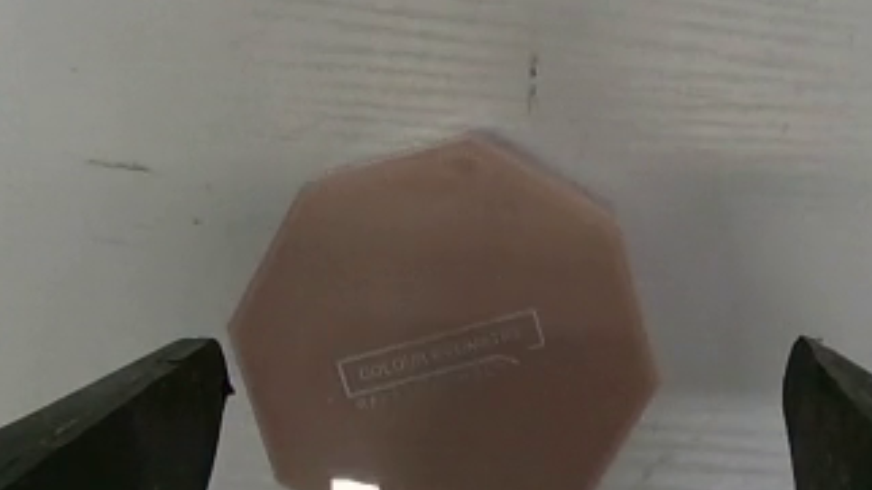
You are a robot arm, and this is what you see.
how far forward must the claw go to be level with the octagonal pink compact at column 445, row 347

0.3 inches

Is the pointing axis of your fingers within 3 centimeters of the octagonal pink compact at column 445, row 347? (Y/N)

Y

